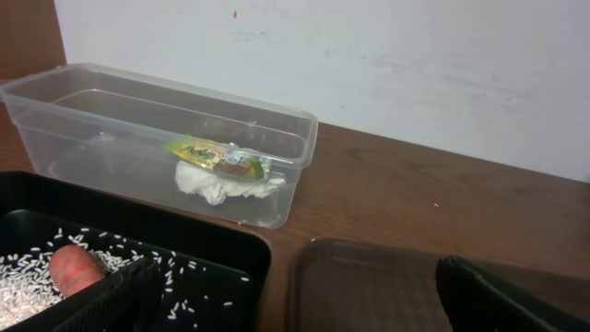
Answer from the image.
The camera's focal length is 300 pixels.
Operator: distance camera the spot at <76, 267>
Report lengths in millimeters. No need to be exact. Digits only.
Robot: 219
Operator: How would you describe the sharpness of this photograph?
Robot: Slightly soft and grainy
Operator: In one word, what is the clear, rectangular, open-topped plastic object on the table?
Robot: Container
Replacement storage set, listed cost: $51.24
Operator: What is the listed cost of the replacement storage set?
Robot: $51.24
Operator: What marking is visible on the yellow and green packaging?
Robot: Printed lettering
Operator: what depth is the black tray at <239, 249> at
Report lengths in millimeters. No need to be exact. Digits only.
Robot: 270
